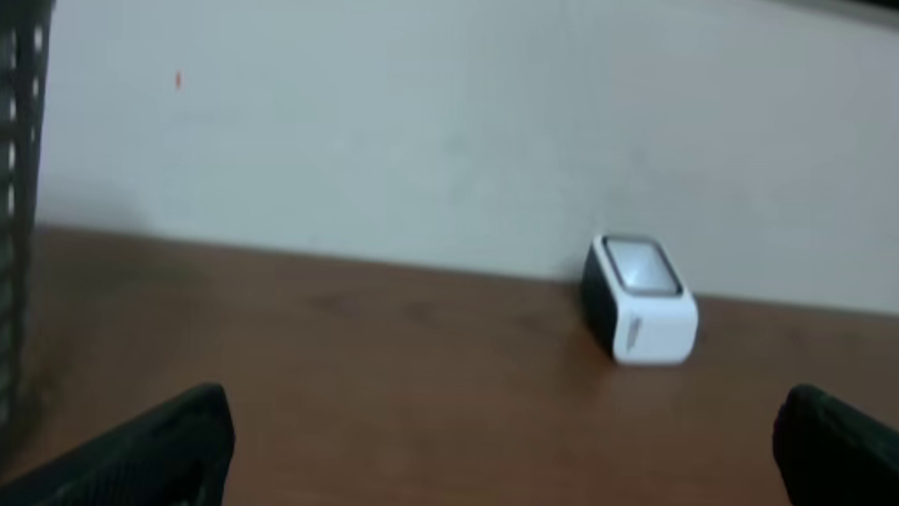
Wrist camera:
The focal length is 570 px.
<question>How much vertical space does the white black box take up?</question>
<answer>8.4 cm</answer>
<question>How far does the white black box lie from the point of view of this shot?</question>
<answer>52.1 cm</answer>
